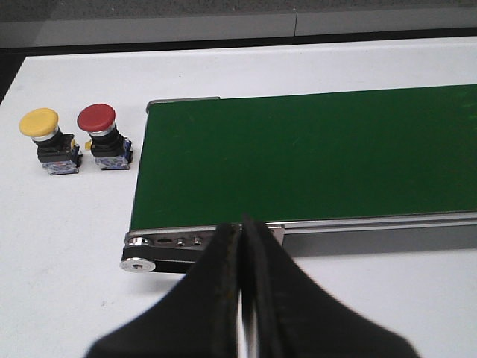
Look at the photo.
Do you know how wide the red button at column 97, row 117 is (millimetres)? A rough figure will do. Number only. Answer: 37
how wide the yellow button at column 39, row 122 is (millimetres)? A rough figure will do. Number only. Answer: 37
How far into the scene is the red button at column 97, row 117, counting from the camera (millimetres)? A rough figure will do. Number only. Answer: 376
